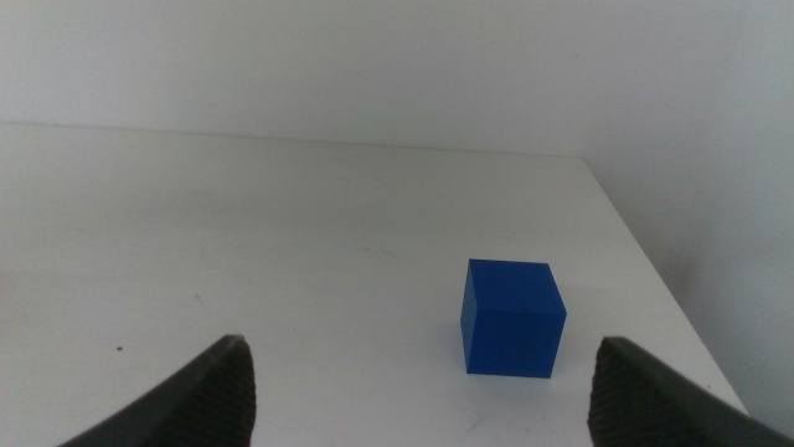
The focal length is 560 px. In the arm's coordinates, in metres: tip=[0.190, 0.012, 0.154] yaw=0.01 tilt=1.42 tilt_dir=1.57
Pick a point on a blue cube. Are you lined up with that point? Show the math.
Blue cube: pixel (509, 316)
Spot straight below the gripper: below the picture
Offset right in the picture ≈ 0.065 m
Offset up in the picture ≈ 0.163 m
Picture right, in the arm's axes = (cos(yaw), sin(yaw)) = (cos(0.01), sin(0.01)) = (1.000, 0.010)
Picture up, in the arm's axes = (-sin(yaw), cos(yaw)) = (-0.010, 1.000)
Move = offset right × picture right + offset up × picture up = 0.065 × (1.000, 0.010) + 0.163 × (-0.010, 1.000) = (0.063, 0.164) m
New position = tip + move = (0.190, 0.012) + (0.063, 0.164) = (0.253, 0.176) m
Distance to move = √(0.063² + 0.164²) = 0.176 m
Lined up (within 0.02 m)? 0.176 ≥ 0.02, so no
